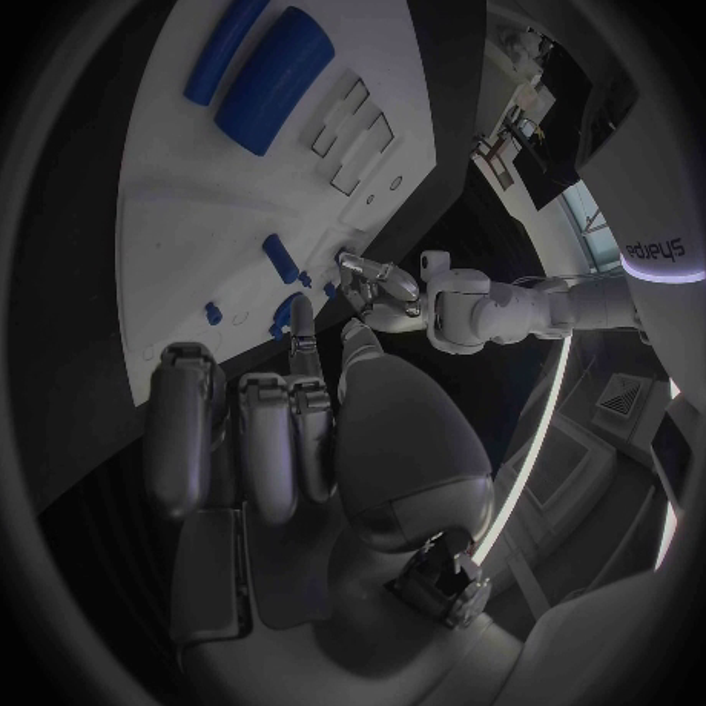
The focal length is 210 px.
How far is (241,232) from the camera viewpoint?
0.447 ft

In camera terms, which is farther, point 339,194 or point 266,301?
point 266,301

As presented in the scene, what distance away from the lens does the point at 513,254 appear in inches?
53.53

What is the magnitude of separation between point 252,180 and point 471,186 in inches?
73.72

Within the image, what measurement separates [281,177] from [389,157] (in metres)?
0.14

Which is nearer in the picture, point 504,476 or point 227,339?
point 227,339

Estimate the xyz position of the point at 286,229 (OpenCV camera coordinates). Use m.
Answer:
(-0.061, -0.092, 0.173)

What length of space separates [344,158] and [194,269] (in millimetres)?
141

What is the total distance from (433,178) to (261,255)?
38.3cm

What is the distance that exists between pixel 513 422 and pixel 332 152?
156.3 cm

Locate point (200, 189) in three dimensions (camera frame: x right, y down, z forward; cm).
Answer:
(-9.7, -8.5, 9.5)

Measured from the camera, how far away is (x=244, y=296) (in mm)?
202

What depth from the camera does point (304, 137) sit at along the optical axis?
0.404 ft

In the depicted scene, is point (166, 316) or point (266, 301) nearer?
point (166, 316)

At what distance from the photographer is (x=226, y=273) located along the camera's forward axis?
0.15 metres

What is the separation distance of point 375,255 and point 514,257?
163.4 centimetres

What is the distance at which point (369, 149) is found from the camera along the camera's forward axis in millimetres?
157

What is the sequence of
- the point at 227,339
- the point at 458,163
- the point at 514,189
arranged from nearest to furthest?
1. the point at 227,339
2. the point at 458,163
3. the point at 514,189

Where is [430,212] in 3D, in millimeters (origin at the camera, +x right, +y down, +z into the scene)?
(231, -334, 538)

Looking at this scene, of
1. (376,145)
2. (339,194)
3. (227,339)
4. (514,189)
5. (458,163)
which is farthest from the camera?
(514,189)

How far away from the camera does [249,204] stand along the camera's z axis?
127 mm

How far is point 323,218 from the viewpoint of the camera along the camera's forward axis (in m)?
0.22

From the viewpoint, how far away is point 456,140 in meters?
0.28
